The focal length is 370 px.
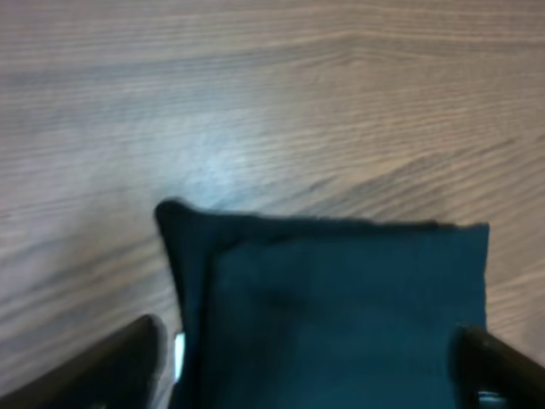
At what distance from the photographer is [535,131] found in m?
0.329

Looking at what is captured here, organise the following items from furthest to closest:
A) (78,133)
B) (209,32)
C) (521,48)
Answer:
(521,48)
(209,32)
(78,133)

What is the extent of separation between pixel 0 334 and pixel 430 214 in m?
0.287

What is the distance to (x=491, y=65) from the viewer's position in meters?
0.318

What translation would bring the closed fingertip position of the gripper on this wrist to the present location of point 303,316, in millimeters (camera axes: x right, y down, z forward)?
(12, 39, 145)

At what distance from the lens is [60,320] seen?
21.3cm

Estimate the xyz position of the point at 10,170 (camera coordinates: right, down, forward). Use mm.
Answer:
(-139, -18, 211)

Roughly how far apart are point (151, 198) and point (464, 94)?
0.268 m

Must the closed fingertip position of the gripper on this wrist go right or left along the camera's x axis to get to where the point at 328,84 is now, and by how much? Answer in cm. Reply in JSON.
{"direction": "right", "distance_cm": 3.3}

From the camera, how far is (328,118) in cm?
26.7

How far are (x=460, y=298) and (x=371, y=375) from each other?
0.313 feet

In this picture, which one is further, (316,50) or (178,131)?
(316,50)

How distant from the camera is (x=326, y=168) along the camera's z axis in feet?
0.865

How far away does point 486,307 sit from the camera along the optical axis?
29.8 cm

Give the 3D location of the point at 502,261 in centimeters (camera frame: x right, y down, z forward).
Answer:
(20.4, 5.1, 30.6)

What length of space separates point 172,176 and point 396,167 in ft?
0.544

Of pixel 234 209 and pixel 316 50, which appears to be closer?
pixel 234 209

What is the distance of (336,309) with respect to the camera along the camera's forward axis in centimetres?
24.6

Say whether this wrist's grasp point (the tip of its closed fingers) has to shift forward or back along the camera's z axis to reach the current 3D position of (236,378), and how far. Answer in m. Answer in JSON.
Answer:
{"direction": "forward", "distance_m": 0.130}

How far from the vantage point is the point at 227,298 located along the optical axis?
9.10 inches

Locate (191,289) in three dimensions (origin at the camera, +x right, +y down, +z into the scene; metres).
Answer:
(-0.049, 0.051, 0.230)

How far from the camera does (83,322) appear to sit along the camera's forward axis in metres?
0.215

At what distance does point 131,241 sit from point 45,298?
0.051 meters

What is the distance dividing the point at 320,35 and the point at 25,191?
21.3 cm

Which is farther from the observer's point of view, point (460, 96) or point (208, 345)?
point (460, 96)

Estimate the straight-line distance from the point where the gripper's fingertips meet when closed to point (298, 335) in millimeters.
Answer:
153

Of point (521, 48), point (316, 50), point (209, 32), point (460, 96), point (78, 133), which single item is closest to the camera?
point (78, 133)
